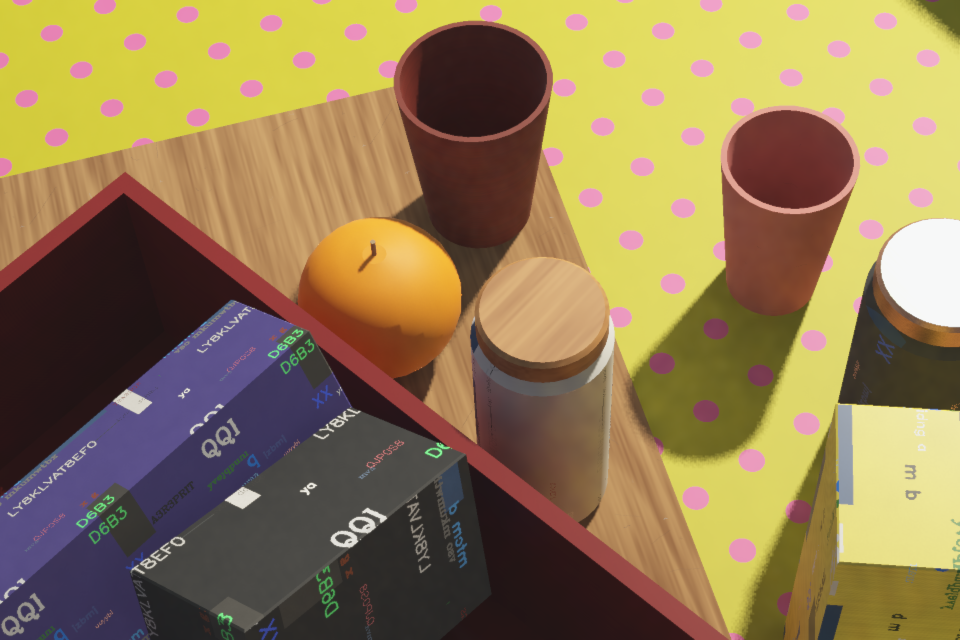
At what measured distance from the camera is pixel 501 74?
40.00 inches

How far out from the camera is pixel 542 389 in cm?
83.9

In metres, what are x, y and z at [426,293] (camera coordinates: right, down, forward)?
(-0.026, -0.013, 0.950)

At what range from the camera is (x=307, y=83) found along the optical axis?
1.11m

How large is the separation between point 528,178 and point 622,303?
0.08 meters

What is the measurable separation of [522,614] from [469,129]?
0.28m

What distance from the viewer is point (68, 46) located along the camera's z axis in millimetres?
1137

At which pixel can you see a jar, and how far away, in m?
(545, 378), 0.833 m

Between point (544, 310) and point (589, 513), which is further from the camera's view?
point (589, 513)

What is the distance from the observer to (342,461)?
0.78 m

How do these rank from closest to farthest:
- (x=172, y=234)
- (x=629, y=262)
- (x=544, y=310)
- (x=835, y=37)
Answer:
(x=544, y=310), (x=172, y=234), (x=629, y=262), (x=835, y=37)

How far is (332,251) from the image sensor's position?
0.96 meters

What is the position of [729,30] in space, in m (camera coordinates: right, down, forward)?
(0.144, -0.167, 1.128)

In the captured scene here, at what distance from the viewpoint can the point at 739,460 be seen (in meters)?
0.97

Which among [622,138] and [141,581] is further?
[622,138]

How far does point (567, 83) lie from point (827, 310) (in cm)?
20.5

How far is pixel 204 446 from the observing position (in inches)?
30.75

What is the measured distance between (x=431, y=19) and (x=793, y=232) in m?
0.30
